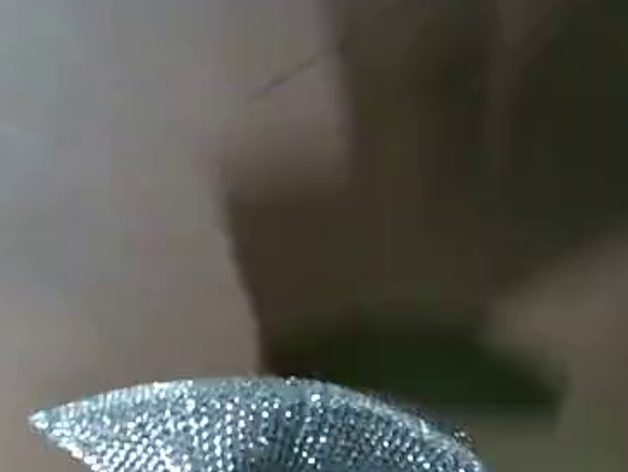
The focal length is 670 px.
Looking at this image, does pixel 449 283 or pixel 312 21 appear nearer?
pixel 312 21

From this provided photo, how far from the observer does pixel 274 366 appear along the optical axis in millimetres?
179

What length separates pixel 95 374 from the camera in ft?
0.625

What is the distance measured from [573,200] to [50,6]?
10.0 centimetres

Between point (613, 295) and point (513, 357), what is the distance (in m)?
0.031

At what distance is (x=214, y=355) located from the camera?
177 mm

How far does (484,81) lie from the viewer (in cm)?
11.4

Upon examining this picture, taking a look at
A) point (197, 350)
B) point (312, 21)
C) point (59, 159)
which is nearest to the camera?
point (312, 21)

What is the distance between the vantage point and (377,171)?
5.05 inches

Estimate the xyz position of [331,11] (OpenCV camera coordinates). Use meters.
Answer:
(0.003, -0.035, 0.106)

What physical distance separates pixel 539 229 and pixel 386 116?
0.140ft

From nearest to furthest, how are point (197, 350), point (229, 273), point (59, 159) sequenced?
point (59, 159), point (229, 273), point (197, 350)

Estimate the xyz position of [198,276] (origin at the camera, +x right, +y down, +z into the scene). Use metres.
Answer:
(-0.027, 0.010, 0.154)

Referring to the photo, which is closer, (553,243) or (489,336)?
(553,243)

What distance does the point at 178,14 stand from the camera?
0.355 feet

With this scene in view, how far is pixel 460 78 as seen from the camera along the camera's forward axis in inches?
4.48

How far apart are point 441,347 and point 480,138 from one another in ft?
0.213

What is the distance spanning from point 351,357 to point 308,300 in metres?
0.026

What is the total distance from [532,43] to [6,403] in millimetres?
185

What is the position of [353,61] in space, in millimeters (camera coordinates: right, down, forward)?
(6, -29, 113)

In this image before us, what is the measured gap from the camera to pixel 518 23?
10.6cm

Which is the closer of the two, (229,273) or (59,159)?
(59,159)

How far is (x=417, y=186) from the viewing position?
0.131 meters
